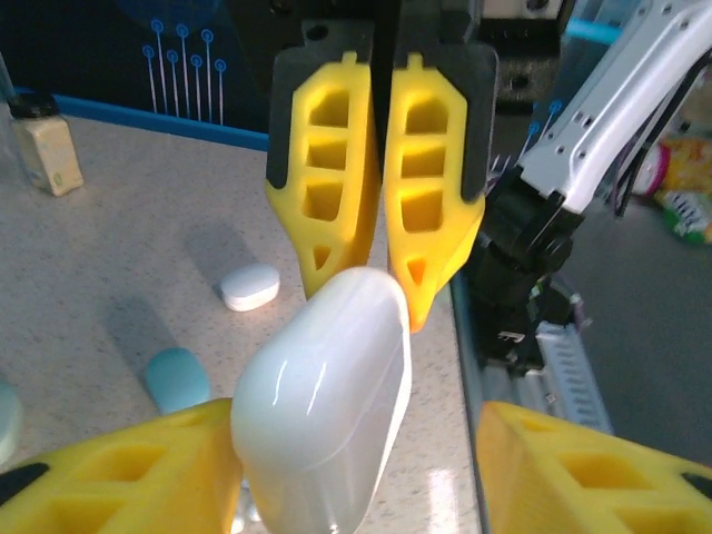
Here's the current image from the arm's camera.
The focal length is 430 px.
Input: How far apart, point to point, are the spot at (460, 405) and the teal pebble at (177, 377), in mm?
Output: Roughly 240 millimeters.
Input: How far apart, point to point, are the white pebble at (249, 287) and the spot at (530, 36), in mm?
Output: Roughly 338 millimeters.
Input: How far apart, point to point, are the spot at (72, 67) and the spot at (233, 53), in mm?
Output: Roughly 264 millimeters.
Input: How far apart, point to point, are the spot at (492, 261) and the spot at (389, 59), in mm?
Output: Roughly 348 millimeters.
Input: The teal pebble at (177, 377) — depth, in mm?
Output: Roughly 333 millimeters.
